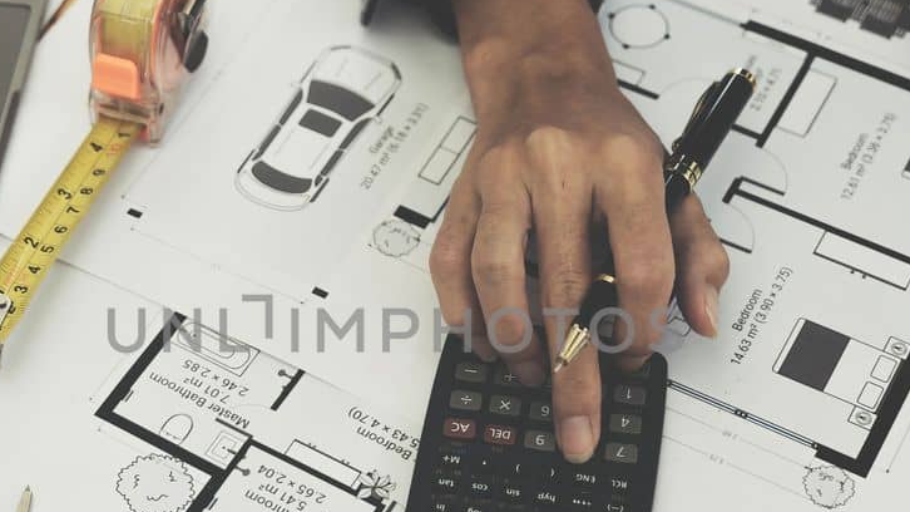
**Question:** Say the depth of the orange tape measure casing.
(A) 0.444 metres
(B) 0.300 metres
(C) 0.658 metres
(D) 0.975 metres
**Answer:** (C)

**Question:** Say how far the orange tape measure casing located at (149, 28) is from the tape measure located at (123, 109).
(A) 0.034 metres
(B) 0.019 metres
(C) 0.010 metres
(D) 0.060 metres
**Answer:** (A)

